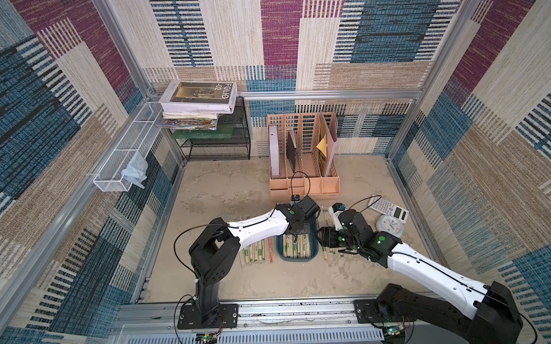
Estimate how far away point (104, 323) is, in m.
0.706
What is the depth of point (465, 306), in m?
0.428
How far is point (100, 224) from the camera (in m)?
0.700
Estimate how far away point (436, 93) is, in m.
0.906
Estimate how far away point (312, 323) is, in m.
0.745
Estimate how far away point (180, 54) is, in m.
0.832
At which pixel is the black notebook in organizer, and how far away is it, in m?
(292, 154), 1.085 m
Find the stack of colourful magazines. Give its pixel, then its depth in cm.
(187, 121), 83.9 cm
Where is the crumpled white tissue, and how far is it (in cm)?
(135, 173), 67.3 cm
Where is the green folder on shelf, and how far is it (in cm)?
(219, 133), 96.4 cm
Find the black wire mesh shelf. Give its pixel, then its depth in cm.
(238, 148), 122.1 cm
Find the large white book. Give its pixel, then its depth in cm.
(204, 97), 85.0 cm
